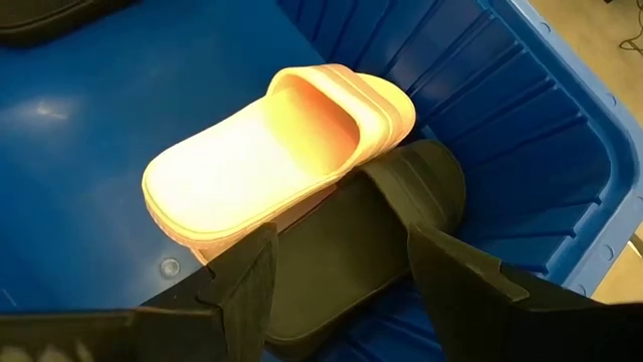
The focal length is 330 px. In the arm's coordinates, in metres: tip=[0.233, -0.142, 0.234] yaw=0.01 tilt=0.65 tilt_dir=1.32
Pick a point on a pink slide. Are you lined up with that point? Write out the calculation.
Pink slide: at (271, 162)
Going straight down, the gripper lands at: (298, 256)
Error right in the image: about -0.024 m
Error up in the image: about 0.067 m
Image right, in the arm's axes = (cos(yaw), sin(yaw)) = (cos(0.01), sin(0.01)) = (1.000, 0.010)
Image up, in the arm's axes = (-sin(yaw), cos(yaw)) = (-0.010, 1.000)
Move = error right * image right + error up * image up = -0.024 * (1.000, 0.010) + 0.067 * (-0.010, 1.000) = (-0.025, 0.067) m
Target = tip + move = (0.233, -0.142) + (-0.025, 0.067) = (0.208, -0.075) m
Length of the move = sqrt((-0.025)^2 + 0.067^2) = 0.072 m
Lined up (within 0.02 m)? 0.072 >= 0.02, so no
